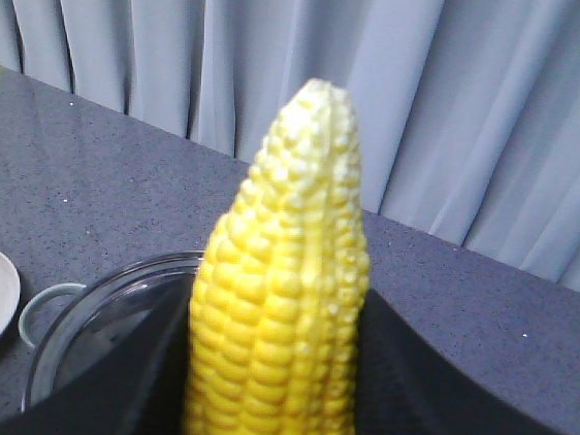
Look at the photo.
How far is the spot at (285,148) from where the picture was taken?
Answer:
9.7 cm.
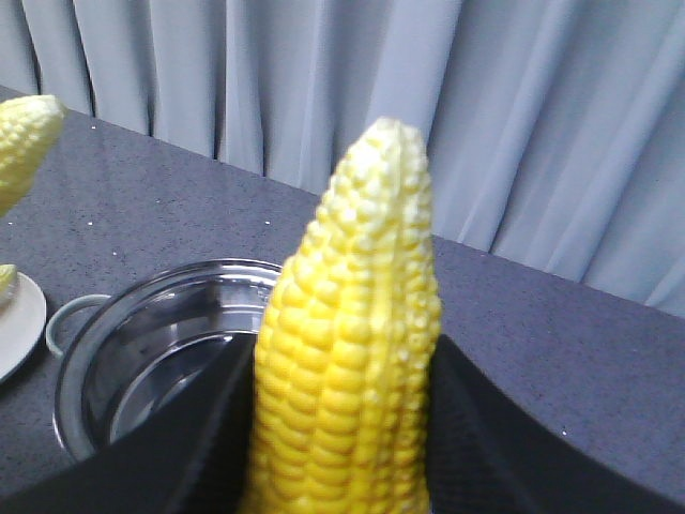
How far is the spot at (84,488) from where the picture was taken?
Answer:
6.3 cm.
